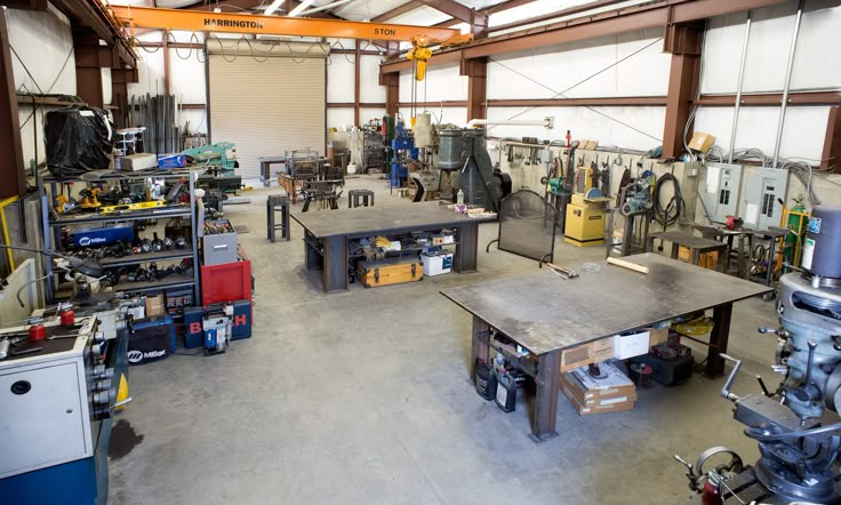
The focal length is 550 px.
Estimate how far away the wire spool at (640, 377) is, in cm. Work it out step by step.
Edges: (640, 363), (640, 388)
Actual size ≈ 18.2 cm
Size in the image = 388 - 363 = 25 px
Depth = focal length * actual size / size in the image = 550 * 18.2 / 25 = 400.4 cm
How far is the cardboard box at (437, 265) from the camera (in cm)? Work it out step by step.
Edges: (421, 261), (453, 261)
Actual size ≈ 37.7 cm
Size in the image = 453 - 421 = 32 px
Depth = focal length * actual size / size in the image = 550 * 37.7 / 32 = 648.0 cm
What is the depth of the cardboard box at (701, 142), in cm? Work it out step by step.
Edges: (691, 137), (711, 147)
Actual size ≈ 28.5 cm
Size in the image = sqrt((711 - 691)^2 + (147 - 137)^2) = 22 px
Depth = focal length * actual size / size in the image = 550 * 28.5 / 22 = 712.5 cm
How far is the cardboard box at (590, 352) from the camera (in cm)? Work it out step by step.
Edges: (560, 362), (613, 346)
Actual size ≈ 33.1 cm
Size in the image = sqrt((613 - 560)^2 + (362 - 346)^2) = 55 px
Depth = focal length * actual size / size in the image = 550 * 33.1 / 55 = 331.0 cm
